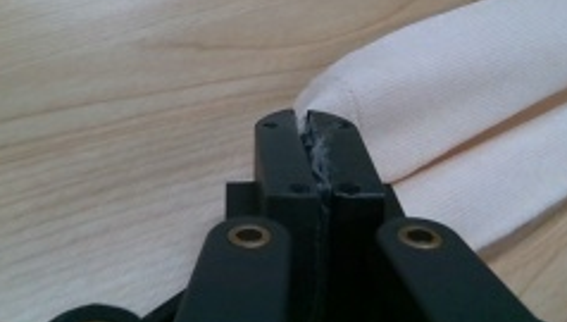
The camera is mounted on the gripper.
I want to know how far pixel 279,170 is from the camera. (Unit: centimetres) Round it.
9

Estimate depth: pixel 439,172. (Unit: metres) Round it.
0.13

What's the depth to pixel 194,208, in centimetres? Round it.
12

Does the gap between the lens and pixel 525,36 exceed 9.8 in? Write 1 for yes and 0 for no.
0

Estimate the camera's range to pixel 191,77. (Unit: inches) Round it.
5

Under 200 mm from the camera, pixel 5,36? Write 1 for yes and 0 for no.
1

